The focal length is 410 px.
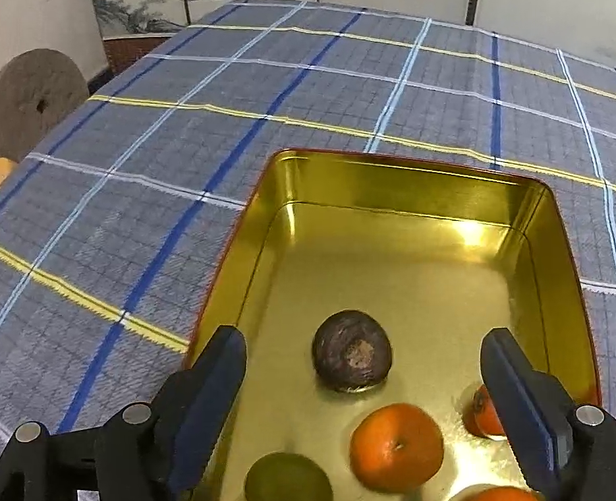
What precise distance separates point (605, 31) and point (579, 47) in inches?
3.12

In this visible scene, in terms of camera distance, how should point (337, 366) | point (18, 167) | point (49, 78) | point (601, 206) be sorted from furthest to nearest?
point (49, 78), point (18, 167), point (601, 206), point (337, 366)

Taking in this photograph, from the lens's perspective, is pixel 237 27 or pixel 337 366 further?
pixel 237 27

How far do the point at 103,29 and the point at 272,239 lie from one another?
1.681 metres

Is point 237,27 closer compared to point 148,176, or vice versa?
point 148,176

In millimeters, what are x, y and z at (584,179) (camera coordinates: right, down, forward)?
(235, -58, 283)

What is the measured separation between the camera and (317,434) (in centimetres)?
18.3

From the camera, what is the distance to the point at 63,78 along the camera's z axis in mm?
1260

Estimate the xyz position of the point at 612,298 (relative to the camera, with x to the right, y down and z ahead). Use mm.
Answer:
(200, 36, 212)

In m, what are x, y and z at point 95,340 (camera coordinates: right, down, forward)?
(-0.132, 0.056, 0.221)

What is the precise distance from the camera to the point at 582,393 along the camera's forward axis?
0.479 ft

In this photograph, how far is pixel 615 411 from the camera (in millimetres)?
166

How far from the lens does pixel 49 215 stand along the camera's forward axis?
0.292 m

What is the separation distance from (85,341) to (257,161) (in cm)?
18.7

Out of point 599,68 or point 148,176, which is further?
point 599,68

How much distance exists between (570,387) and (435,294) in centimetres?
9.6

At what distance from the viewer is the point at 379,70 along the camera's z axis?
16.06 inches

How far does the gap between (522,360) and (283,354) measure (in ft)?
0.467

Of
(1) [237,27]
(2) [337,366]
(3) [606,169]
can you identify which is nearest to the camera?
(2) [337,366]

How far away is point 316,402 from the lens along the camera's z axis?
19.3cm

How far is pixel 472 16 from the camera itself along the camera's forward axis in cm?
74.7

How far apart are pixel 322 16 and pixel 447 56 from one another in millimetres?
212

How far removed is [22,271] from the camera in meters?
0.256
